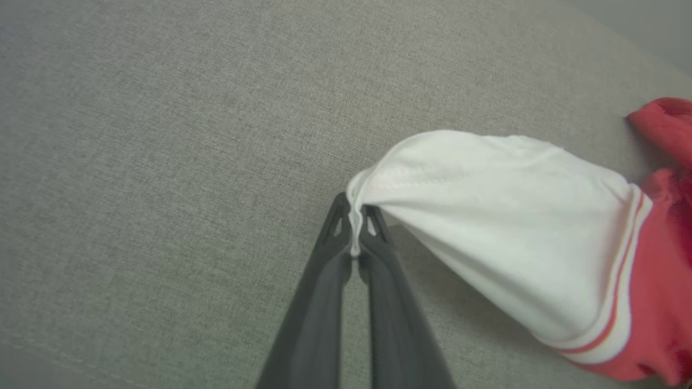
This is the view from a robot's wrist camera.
Query: I'm checking: the spot at (487, 7) further than 400mm from the camera?
Result: no
Query: distance camera the spot at (59, 252)
I need it in millimetres.
Result: 126mm
Query: Pick the farther one: the spot at (576, 11) or the spot at (263, 54).
Result: the spot at (576, 11)
Query: How far does the camera sit from the spot at (57, 360) in millimetres?
Result: 119mm
Query: how far is it the spot at (59, 252) to the spot at (487, 7)
I need it in millimetres.
Result: 352mm
Query: Need depth of the spot at (480, 111) from the camera. I need it in millimetres.
Result: 191mm
